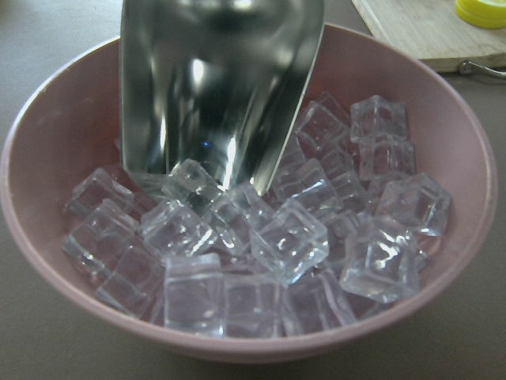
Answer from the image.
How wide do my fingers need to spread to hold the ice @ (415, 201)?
Close to 3.0 cm.
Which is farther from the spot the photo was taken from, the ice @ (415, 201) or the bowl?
The bowl is further away.
